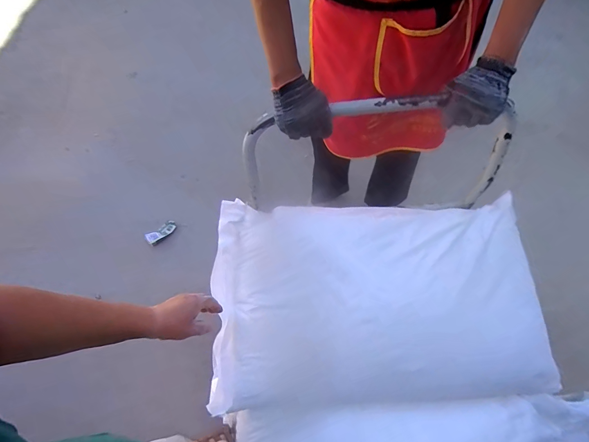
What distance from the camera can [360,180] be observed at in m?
1.267

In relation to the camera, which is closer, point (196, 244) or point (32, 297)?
point (32, 297)

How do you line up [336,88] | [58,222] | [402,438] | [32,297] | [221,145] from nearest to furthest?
[32,297]
[402,438]
[336,88]
[221,145]
[58,222]

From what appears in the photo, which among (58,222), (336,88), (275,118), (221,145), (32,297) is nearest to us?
(32,297)

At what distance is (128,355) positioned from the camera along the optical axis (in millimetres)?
1008

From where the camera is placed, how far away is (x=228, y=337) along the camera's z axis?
0.650m

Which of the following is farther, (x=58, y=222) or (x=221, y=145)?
(x=58, y=222)

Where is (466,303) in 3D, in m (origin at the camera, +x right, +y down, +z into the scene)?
(0.344, 0.165, 0.633)

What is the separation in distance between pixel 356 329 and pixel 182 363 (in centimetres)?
69.0

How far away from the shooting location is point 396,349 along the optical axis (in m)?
0.619

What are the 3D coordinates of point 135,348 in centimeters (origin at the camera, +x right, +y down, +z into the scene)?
(-51.5, 41.3, 102.2)

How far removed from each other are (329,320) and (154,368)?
70.9cm

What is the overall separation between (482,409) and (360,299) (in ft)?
1.042

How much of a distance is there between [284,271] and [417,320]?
11.08 inches

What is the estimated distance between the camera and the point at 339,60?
67.3cm

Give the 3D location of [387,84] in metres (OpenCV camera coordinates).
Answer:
(0.190, -0.277, 0.642)

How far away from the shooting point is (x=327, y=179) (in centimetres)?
129.0

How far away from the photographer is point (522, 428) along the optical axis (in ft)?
2.023

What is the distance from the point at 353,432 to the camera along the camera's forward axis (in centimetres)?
61.8

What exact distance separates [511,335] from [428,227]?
0.259 meters

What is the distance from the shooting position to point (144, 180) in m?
1.788

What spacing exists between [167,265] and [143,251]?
18.3cm

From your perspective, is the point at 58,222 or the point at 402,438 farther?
the point at 58,222
